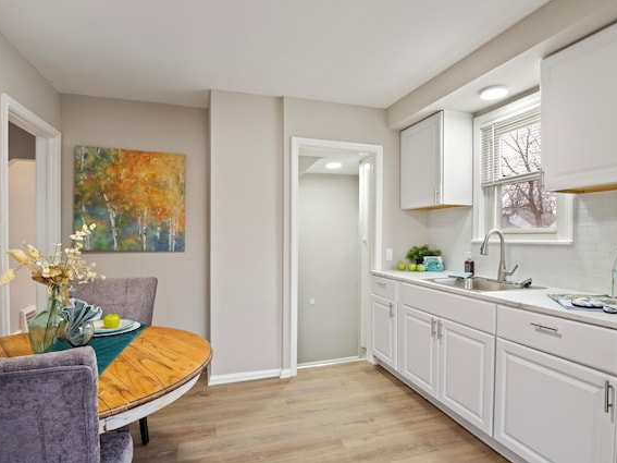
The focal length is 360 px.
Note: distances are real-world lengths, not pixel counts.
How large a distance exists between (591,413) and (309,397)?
184 centimetres

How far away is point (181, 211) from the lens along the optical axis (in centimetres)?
345

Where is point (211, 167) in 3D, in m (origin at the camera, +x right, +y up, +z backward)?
(-0.81, 0.54, -3.07)

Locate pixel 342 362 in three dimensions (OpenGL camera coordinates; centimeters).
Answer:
(33, -128, -357)

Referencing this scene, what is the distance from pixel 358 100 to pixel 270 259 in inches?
64.8

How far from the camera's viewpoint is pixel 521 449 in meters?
1.83

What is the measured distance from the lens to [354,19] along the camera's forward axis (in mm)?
2056

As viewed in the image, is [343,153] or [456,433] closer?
[456,433]

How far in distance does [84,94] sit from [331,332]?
4.10 m

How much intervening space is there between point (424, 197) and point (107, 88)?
2878 mm

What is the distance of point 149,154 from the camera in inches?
133

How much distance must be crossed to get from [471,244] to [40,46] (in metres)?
3.44

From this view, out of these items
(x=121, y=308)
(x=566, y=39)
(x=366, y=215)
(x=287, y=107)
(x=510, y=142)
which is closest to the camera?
(x=566, y=39)

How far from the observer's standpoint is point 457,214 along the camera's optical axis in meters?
3.19

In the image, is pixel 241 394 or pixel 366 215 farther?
pixel 366 215

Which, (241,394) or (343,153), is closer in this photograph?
(241,394)

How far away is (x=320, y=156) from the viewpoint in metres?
3.84

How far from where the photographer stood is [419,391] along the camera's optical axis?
2808 millimetres

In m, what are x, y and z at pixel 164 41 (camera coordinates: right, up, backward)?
(-0.91, 1.21, -2.32)

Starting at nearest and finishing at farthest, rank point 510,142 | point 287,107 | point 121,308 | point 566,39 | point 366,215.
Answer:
point 566,39, point 121,308, point 510,142, point 287,107, point 366,215

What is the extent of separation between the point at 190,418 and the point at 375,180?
249cm

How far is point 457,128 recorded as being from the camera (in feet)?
9.75

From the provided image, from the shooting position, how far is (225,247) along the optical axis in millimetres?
3116
